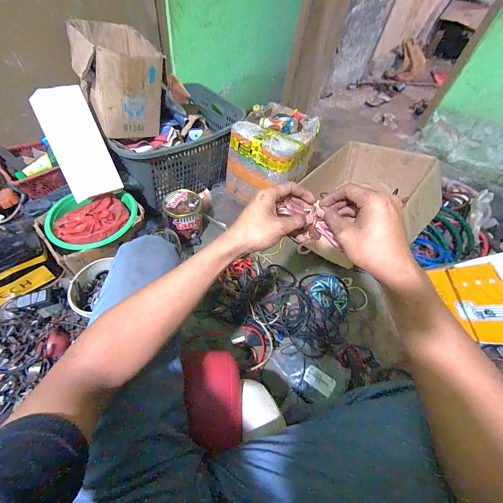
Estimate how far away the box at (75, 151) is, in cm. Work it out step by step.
Edge pixels: (51, 88), (100, 195)
Actual size ≈ 37.6 cm
Apparent size = √((100 − 51)² + (195 − 88)²) = 118 px
Focal length ≈ 250 px
Distance = focal length × actual size / apparent size = 250 × 37.6 / 118 = 79.7 cm
